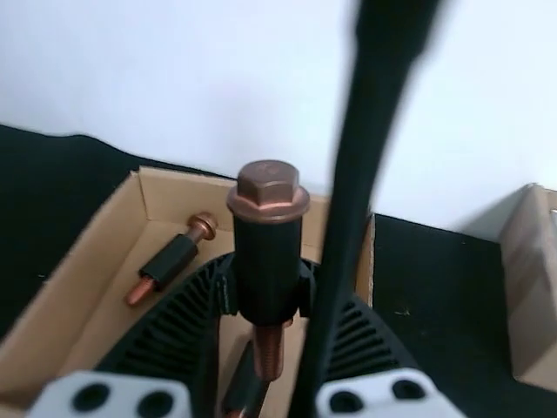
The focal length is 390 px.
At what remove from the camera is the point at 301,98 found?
0.845 ft

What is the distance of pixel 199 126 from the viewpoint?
29.8 centimetres

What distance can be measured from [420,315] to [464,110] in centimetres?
12.6

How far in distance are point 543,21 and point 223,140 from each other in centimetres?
20.6

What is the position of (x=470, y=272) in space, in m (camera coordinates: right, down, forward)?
(0.134, 0.048, 0.270)

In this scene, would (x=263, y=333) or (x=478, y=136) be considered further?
(x=478, y=136)

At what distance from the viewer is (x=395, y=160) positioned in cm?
26.9

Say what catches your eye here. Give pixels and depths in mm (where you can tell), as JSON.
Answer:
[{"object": "plain white wall", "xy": [131, 70]}, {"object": "matte black sleeve", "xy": [265, 252], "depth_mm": 103}, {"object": "cardboard box", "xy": [74, 305], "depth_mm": 222}, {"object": "hex-headed copper bolt", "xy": [268, 194], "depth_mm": 97}]

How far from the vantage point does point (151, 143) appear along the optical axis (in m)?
0.327

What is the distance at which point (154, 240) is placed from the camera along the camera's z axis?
0.938ft

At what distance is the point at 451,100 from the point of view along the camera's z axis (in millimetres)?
230

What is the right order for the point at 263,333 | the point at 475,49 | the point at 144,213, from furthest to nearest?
the point at 144,213 > the point at 475,49 > the point at 263,333

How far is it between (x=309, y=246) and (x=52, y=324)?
0.167m

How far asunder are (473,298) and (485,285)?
0.015m

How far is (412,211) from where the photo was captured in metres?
0.294

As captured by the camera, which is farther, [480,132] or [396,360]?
[480,132]

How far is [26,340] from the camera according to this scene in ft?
0.617

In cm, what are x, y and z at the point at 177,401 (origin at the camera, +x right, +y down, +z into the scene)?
(-1.8, 3.6, 7.2)
